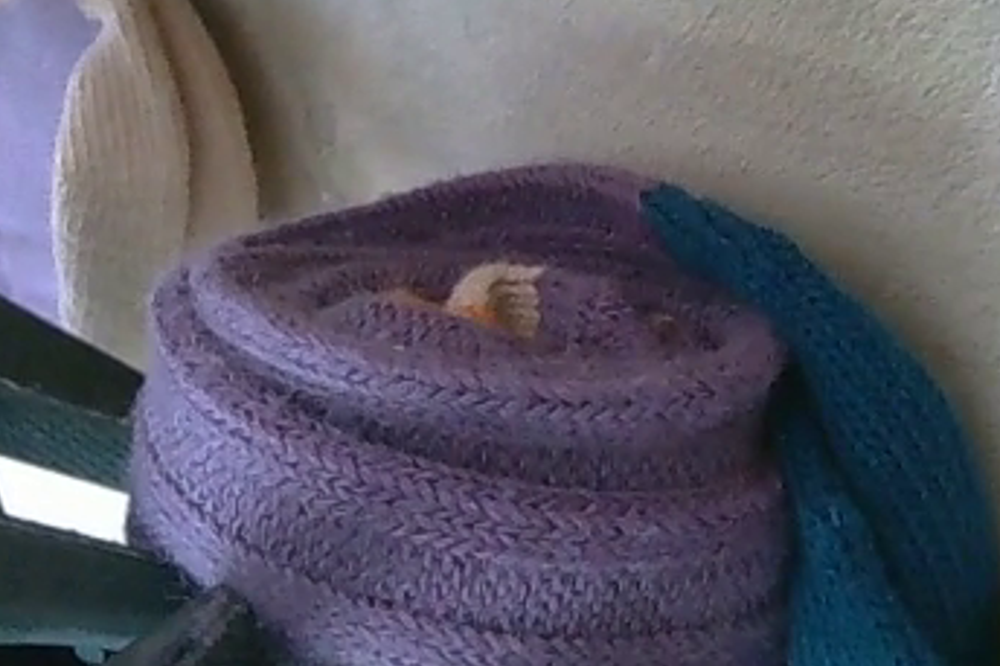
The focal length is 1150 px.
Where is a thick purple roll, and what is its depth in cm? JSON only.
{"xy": [452, 423], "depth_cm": 8.1}
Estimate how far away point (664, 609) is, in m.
0.080
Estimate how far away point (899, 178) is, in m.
0.095
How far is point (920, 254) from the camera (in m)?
0.095
